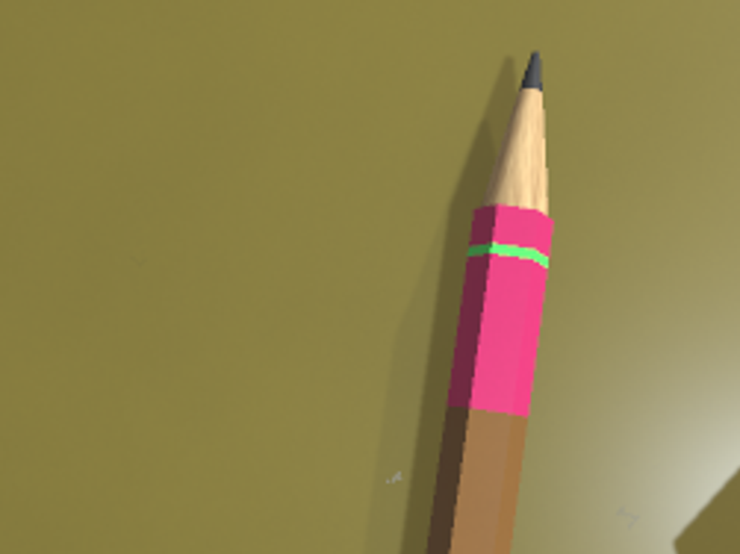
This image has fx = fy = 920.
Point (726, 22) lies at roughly 12.1cm from the camera.
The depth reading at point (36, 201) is 12.0cm.
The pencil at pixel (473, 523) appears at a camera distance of 10.3cm.
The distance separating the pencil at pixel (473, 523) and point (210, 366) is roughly 3.8cm.
